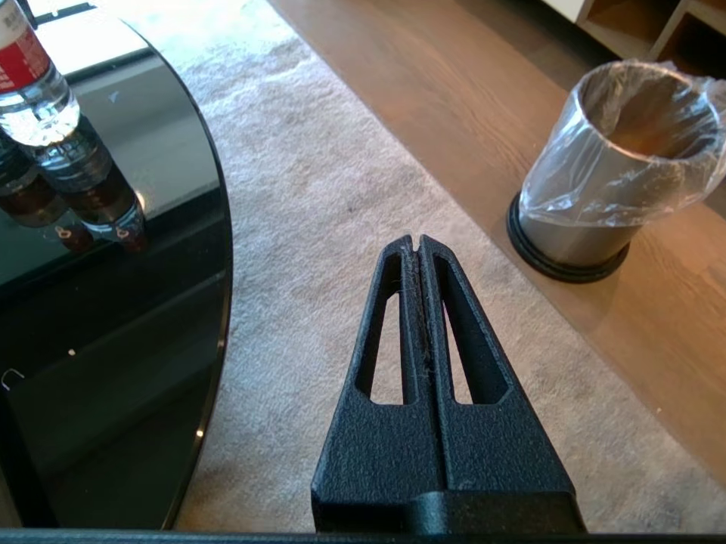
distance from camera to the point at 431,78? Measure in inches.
Maybe 44.7 inches.
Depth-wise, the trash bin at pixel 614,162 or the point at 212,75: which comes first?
Should be the trash bin at pixel 614,162.
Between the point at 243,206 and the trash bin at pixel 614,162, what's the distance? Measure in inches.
~24.7 inches
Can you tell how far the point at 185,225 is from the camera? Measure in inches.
The point at 185,225 sits about 15.5 inches away.
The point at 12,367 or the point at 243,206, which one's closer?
The point at 12,367 is nearer the lens.
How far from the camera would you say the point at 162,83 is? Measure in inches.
18.4 inches.
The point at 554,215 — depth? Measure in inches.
The camera is 27.6 inches from the point at 554,215.
